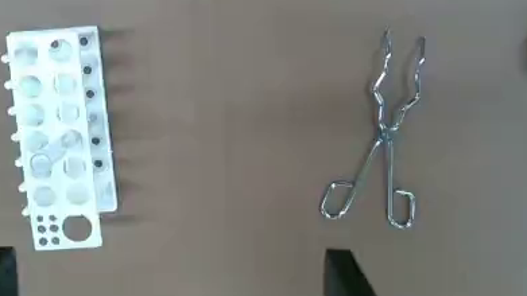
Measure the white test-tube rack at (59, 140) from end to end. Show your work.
Real size ≈ 22.3 cm
Edges: (50, 29), (72, 247)
Size in the image = √((72 − 50)² + (247 − 29)²) = 219 px
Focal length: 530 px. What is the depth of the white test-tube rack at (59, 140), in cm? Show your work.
Depth = focal length × real size ÷ size in the image = 530 × 22.3 ÷ 219 = 54.0 cm
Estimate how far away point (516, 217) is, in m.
0.624
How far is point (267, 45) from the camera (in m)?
0.592
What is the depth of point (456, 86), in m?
0.597
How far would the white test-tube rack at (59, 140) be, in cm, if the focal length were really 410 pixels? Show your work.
Depth = focal length × real size ÷ size in the image = 410 × 22.3 ÷ 219 = 41.7 cm
